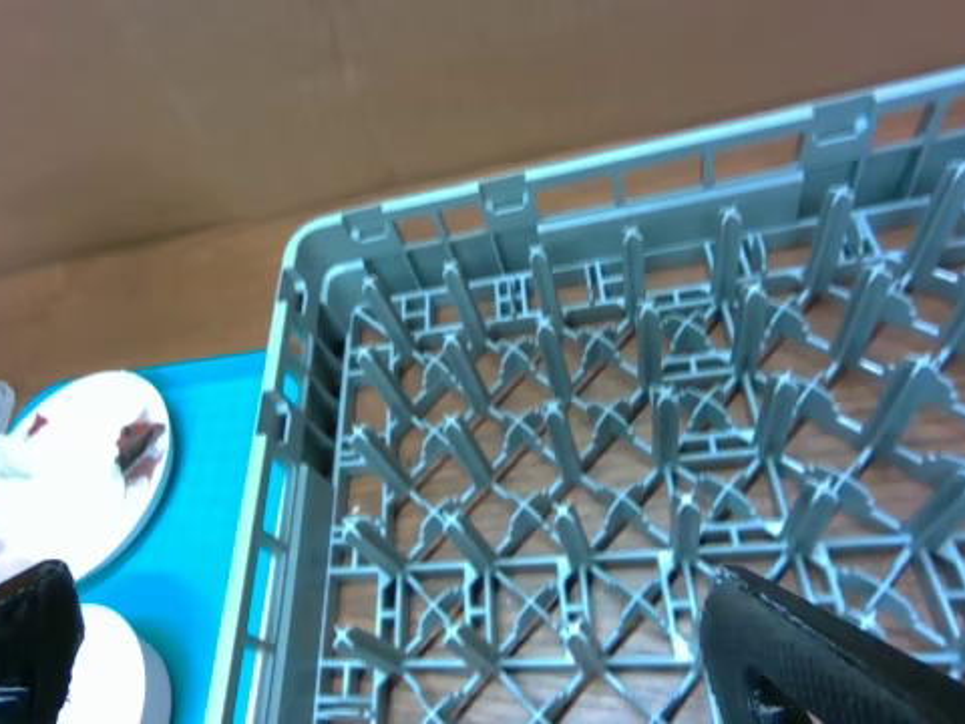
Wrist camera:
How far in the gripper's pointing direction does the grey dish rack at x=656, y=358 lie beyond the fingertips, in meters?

0.272 m

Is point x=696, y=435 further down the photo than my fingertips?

no

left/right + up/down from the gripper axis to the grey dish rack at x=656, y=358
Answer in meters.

right: 0.153 m and down: 0.085 m

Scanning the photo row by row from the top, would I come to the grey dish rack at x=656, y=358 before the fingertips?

yes

